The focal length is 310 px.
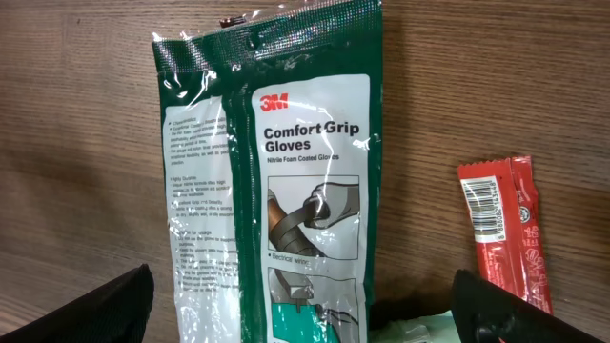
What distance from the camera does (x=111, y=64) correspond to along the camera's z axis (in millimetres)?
208

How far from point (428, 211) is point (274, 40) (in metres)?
0.123

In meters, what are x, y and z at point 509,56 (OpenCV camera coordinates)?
(0.105, -0.058, 0.155)

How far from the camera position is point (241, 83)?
168 millimetres

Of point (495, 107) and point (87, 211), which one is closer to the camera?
point (495, 107)

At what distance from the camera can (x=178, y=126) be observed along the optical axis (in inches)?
7.51

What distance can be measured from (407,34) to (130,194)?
202mm

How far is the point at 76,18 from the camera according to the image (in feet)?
0.697

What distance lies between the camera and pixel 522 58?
15.4 cm

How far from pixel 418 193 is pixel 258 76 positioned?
0.107 metres

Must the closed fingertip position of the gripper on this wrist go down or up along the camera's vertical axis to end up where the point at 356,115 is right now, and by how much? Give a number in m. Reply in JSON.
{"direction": "up", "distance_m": 0.061}

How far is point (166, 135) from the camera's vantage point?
195mm

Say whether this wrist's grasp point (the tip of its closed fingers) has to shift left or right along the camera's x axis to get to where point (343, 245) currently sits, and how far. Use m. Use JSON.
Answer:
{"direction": "right", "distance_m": 0.019}

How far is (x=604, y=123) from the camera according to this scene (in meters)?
0.148

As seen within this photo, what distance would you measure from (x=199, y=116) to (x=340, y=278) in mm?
121

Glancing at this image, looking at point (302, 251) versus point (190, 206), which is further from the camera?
point (190, 206)

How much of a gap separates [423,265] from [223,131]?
0.135m

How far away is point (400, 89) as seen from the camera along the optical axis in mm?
168

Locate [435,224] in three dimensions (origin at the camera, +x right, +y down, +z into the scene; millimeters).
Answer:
(73, 29, 168)

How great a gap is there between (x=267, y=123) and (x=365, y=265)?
85mm

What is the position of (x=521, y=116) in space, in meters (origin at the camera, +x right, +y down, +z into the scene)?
(0.112, -0.027, 0.155)

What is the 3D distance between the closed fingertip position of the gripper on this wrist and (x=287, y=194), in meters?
0.066

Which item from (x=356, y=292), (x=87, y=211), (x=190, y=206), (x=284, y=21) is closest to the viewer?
(x=356, y=292)

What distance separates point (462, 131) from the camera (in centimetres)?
16.2

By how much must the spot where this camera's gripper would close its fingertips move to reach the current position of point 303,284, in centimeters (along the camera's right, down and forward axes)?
(0.1, 2.0, 5.5)

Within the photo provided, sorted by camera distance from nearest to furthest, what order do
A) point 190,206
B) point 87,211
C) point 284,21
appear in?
point 284,21
point 190,206
point 87,211
